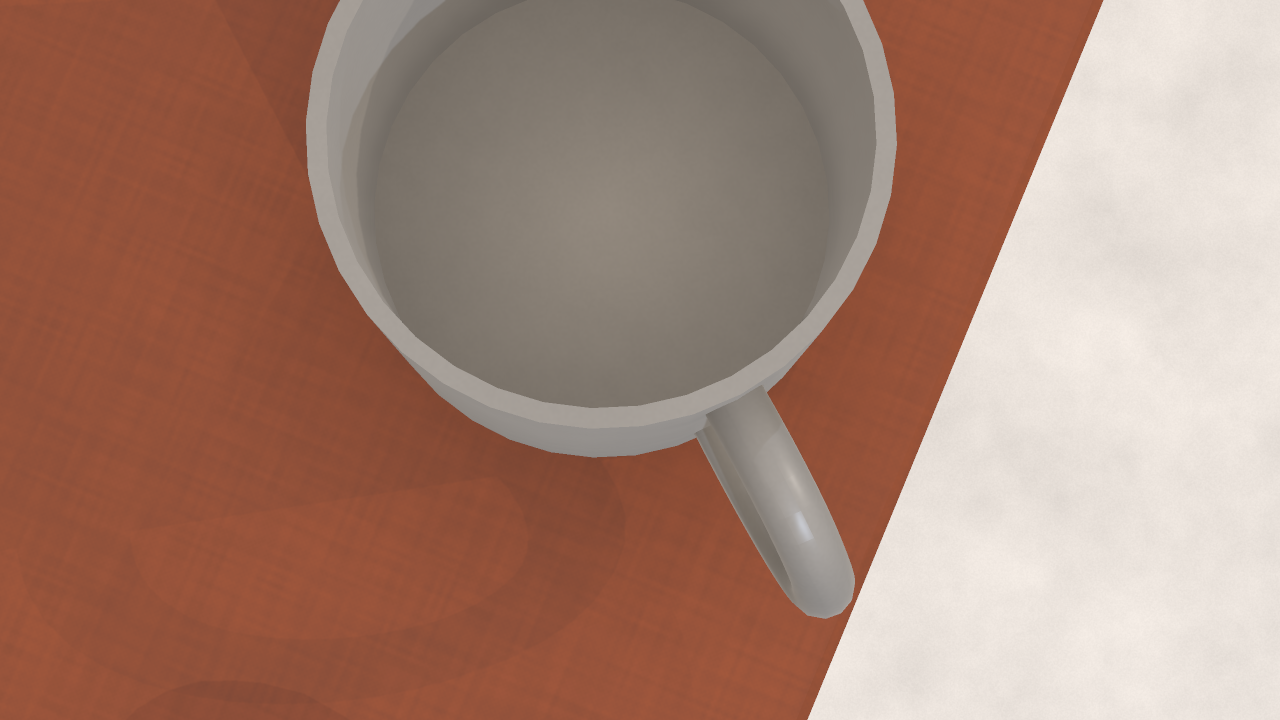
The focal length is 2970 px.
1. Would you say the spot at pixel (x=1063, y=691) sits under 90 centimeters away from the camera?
No
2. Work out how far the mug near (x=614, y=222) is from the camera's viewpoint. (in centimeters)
52.7 centimeters
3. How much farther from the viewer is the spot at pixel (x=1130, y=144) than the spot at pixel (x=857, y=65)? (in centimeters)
81.3 centimeters
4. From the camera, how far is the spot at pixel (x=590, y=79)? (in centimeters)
52.9 centimeters
